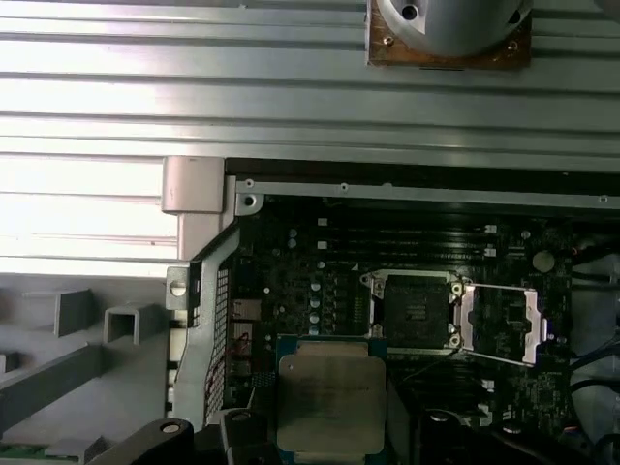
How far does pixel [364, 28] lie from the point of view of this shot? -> Approx. 38.1 centimeters
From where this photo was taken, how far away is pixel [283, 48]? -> Approx. 38.1 centimeters
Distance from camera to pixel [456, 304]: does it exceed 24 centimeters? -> Yep
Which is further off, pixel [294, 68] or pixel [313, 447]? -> Pixel [294, 68]
